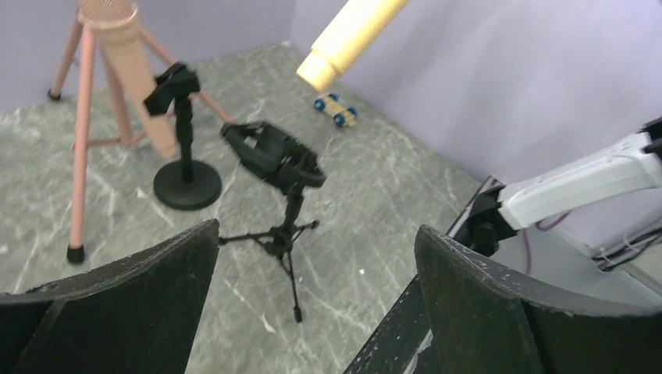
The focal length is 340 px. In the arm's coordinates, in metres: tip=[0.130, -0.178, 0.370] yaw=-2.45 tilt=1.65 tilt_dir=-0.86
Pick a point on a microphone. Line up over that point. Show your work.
Microphone: at (108, 15)
Where the gripper would land: below the picture
Gap right in the picture ≈ -0.193 m
Gap up in the picture ≈ 0.235 m
Picture right, in the arm's axes = (cos(yaw), sin(yaw)) = (cos(-2.45), sin(-2.45)) = (-0.770, -0.638)
Picture up, in the arm's axes = (-sin(yaw), cos(yaw)) = (0.638, -0.770)
Move = gap right × picture right + gap up × picture up = -0.193 × (-0.770, -0.638) + 0.235 × (0.638, -0.770) = (0.299, -0.058) m
Goal = tip + move = (0.130, -0.178) + (0.299, -0.058) = (0.429, -0.236) m
Distance to move = √(0.299² + (-0.058)²) = 0.305 m
Already lined up (within 0.02 m)? 0.305 ≥ 0.02, so no
